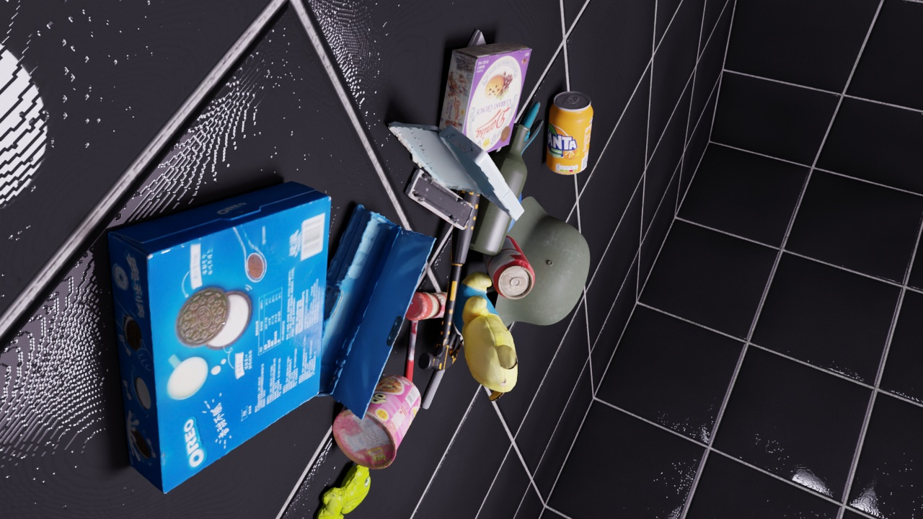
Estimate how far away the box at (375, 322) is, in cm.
77.6
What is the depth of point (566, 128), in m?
1.204
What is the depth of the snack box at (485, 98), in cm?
90.4
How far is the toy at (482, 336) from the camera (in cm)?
107.7
